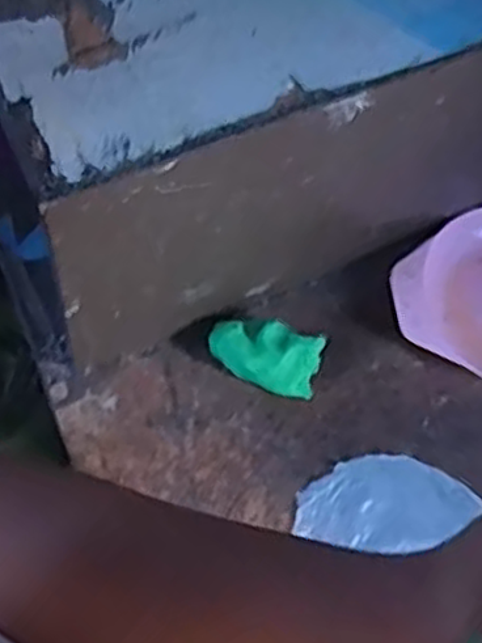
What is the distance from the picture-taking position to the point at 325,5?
0.442m

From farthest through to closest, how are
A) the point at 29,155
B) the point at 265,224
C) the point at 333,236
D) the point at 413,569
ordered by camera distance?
1. the point at 333,236
2. the point at 265,224
3. the point at 29,155
4. the point at 413,569

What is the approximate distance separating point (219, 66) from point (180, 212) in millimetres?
81

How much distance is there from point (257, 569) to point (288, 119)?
22.2 cm

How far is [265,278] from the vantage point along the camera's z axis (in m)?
0.590

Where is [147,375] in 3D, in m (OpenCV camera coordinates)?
(-0.068, 0.037, 0.598)

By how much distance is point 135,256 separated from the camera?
1.520ft

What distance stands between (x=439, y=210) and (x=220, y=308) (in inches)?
7.05

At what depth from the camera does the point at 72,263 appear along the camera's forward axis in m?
0.436

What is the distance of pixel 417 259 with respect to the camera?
629 millimetres

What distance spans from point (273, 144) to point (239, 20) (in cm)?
7.3

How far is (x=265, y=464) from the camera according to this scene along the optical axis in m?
0.585

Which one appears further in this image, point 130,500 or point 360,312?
point 360,312

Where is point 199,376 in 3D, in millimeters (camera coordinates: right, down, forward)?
(-31, 38, 604)

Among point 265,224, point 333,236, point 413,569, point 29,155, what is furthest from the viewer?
point 333,236

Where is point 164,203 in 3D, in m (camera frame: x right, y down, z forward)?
(-0.040, -0.061, 0.423)

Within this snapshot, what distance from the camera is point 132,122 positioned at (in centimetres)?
39.7

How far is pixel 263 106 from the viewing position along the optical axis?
411 millimetres

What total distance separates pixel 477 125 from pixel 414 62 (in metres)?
0.106

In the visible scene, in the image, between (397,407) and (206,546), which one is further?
(397,407)

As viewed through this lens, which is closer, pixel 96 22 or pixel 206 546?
pixel 206 546

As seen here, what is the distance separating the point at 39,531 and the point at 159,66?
0.785ft

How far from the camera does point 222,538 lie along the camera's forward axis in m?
0.290
